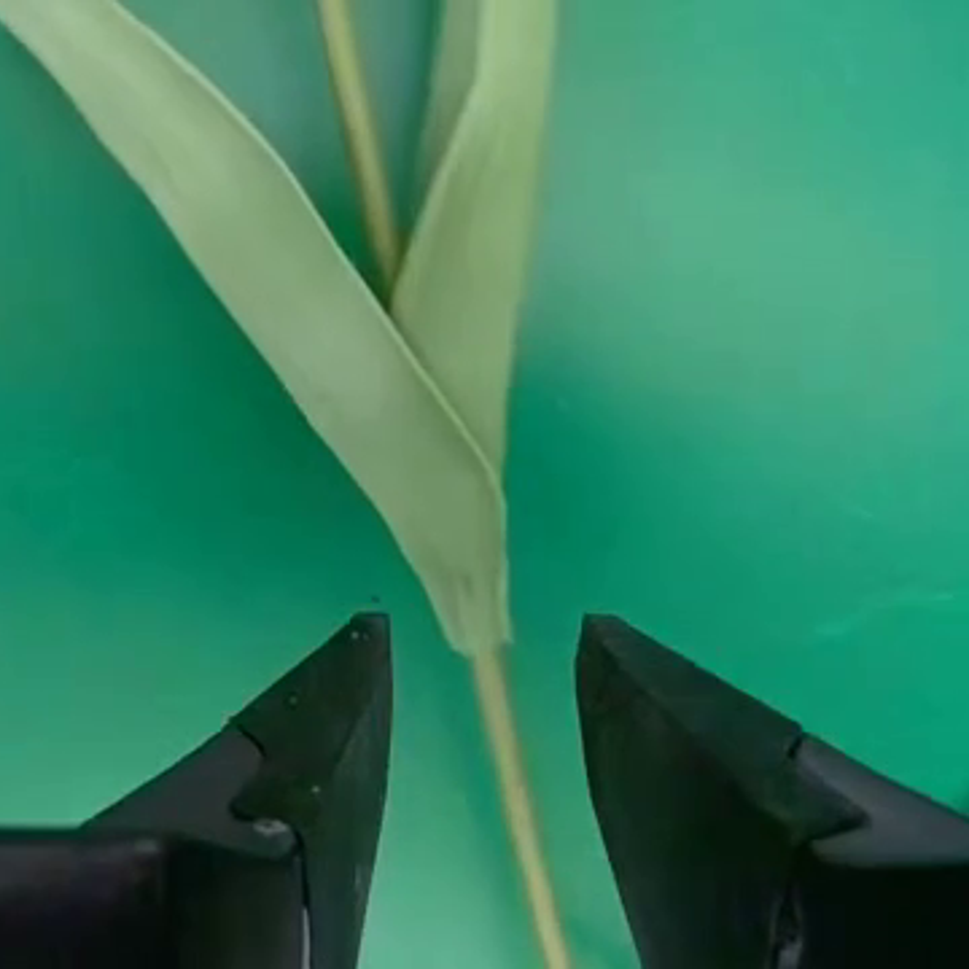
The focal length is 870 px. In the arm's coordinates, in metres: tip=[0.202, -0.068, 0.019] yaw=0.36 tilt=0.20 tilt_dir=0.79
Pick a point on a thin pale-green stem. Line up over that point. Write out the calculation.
Thin pale-green stem: pixel (512, 781)
Going straight down, the gripper lands at: (416, 575)
Error right in the picture: about 0.019 m
Error up in the picture: about -0.045 m
Picture right, in the arm's axes = (cos(yaw), sin(yaw)) = (cos(0.36), sin(0.36)) = (0.936, 0.352)
Picture up, in the arm's axes = (-sin(yaw), cos(yaw)) = (-0.352, 0.936)
Move = error right * picture right + error up * picture up = 0.019 * (0.936, 0.352) + (-0.045) * (-0.352, 0.936) = (0.034, -0.035) m
Target = tip + move = (0.202, -0.068) + (0.034, -0.035) = (0.236, -0.103) m
Distance to move = sqrt(0.034^2 + (-0.035)^2) = 0.049 m
Already lined up (within 0.02 m)? 0.049 >= 0.02, so no
